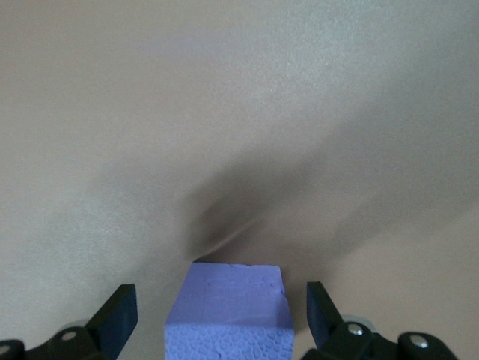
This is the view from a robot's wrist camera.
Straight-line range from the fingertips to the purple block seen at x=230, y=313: 0.9 inches.
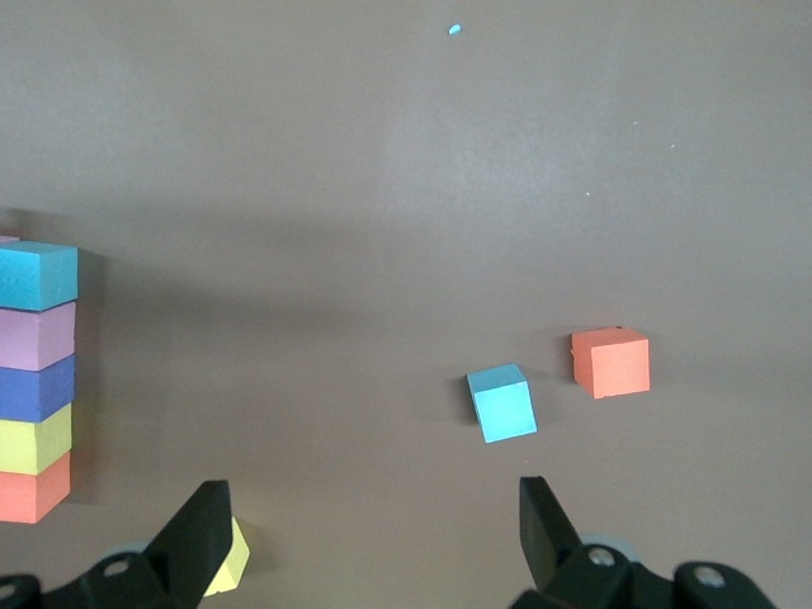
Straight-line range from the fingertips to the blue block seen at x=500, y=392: 14.9 inches.
